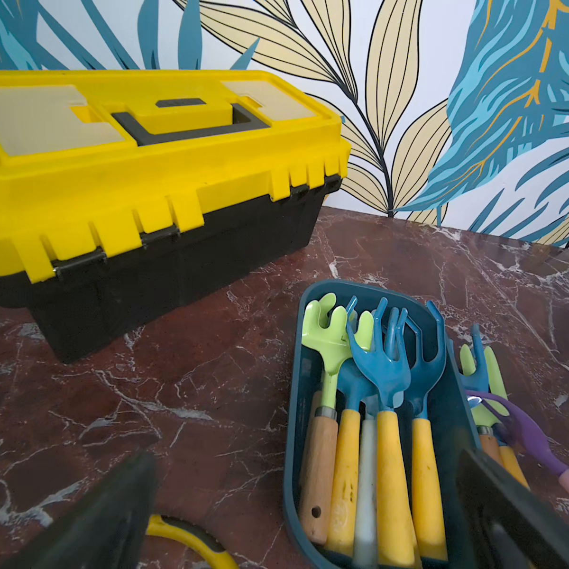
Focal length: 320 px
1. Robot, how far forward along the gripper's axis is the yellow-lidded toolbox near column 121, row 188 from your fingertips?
Around 16.2 centimetres forward.
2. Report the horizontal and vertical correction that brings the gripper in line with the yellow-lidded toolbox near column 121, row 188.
Move 12.7 centimetres left and 4.4 centimetres up.
